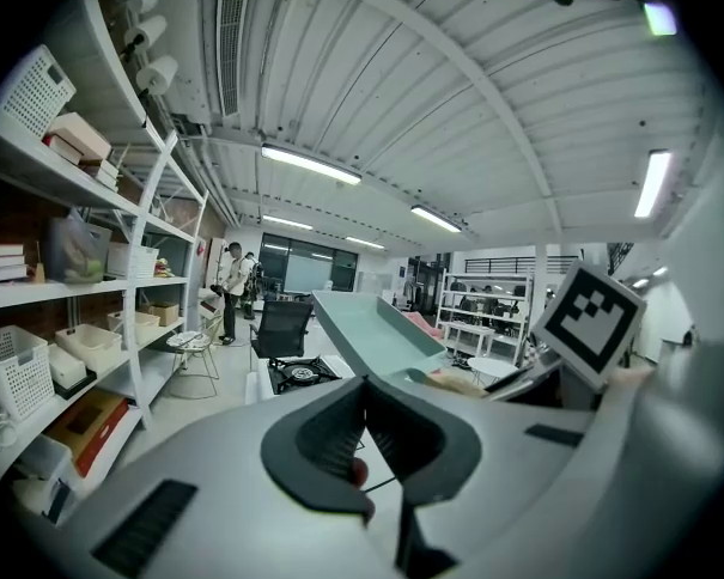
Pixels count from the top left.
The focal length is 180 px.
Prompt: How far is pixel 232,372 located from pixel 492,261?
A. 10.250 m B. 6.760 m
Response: B. 6.760 m

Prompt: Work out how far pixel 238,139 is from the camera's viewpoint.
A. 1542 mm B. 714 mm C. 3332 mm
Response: A. 1542 mm

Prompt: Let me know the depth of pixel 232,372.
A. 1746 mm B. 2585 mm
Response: A. 1746 mm

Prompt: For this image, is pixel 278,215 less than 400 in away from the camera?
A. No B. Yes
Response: B. Yes

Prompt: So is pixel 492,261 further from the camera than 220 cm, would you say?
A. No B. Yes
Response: B. Yes

